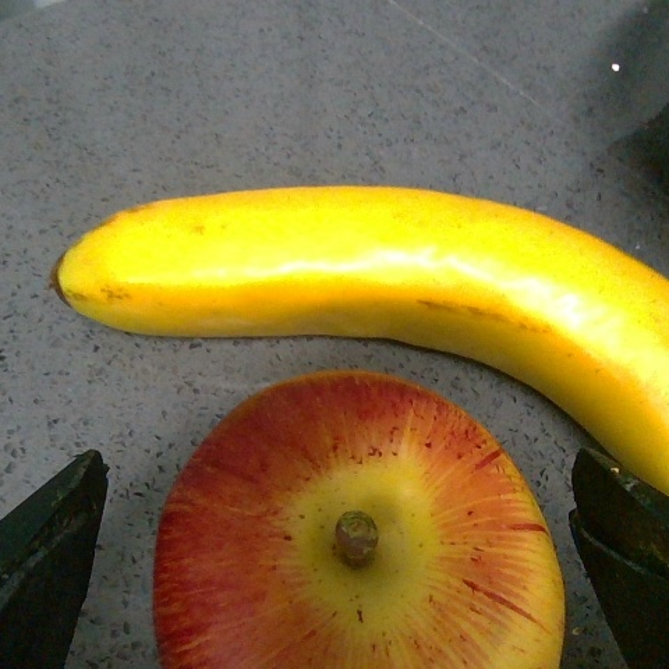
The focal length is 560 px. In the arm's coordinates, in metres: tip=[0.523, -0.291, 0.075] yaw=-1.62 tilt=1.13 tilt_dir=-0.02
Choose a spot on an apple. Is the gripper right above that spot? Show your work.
Apple: at (357, 537)
Where the gripper would land: (327, 459)
Error right in the picture ≈ 0.003 m
Error up in the picture ≈ -0.018 m
Picture right, in the arm's axes = (cos(yaw), sin(yaw)) = (cos(-1.62), sin(-1.62)) = (-0.049, -0.999)
Picture up, in the arm's axes = (-sin(yaw), cos(yaw)) = (0.999, -0.049)
Move = error right · picture right + error up · picture up = 0.003 · (-0.049, -0.999) + (-0.018) · (0.999, -0.049) = (-0.018, -0.002) m
Goal = tip + move = (0.523, -0.291) + (-0.018, -0.002) = (0.505, -0.293) m
Length of the move = √((-0.018)² + (-0.002)²) = 0.018 m
Lined up (within 0.02 m)? 0.018 < 0.02, so yes
